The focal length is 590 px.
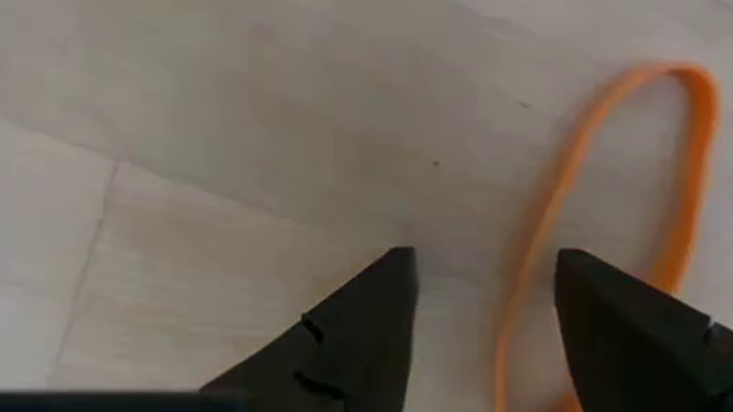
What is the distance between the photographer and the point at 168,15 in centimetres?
8.8

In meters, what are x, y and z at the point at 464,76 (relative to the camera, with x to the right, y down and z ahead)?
(0.016, -0.020, 0.090)

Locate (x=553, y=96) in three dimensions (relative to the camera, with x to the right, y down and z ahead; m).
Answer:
(0.030, -0.017, 0.090)

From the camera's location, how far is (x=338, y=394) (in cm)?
5.9

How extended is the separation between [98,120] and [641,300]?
8.4 cm

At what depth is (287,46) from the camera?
89mm

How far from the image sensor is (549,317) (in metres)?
0.10

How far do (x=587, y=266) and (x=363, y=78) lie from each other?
0.154 ft

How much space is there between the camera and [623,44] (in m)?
0.09

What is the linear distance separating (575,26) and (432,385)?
6.5 cm

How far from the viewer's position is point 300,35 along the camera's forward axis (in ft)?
0.29

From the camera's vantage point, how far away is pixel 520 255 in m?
0.10

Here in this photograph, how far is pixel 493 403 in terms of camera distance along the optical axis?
104 mm

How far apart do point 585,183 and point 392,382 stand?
0.145 ft

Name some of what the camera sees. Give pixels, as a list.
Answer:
- small orange band (602, 259)
